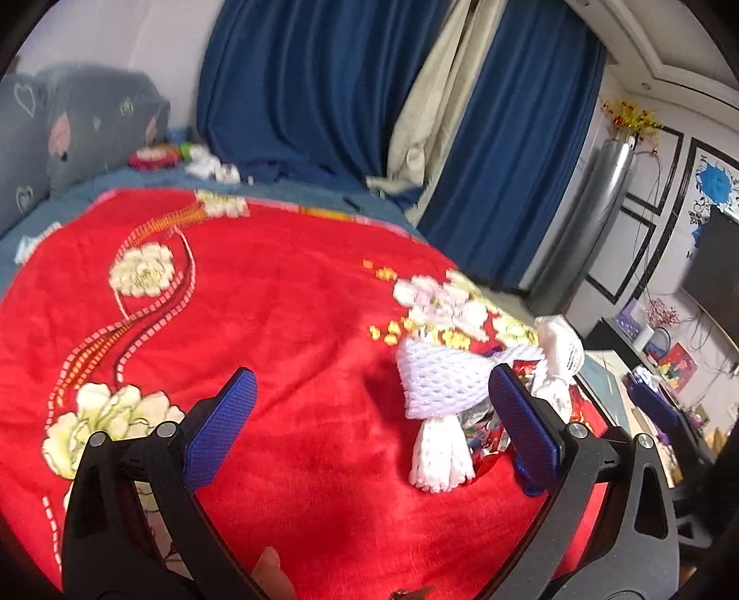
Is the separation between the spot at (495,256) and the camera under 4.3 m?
Yes.
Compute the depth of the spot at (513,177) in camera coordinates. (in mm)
1772 mm.
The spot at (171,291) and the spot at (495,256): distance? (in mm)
2273 mm.
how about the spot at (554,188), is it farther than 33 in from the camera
Yes.
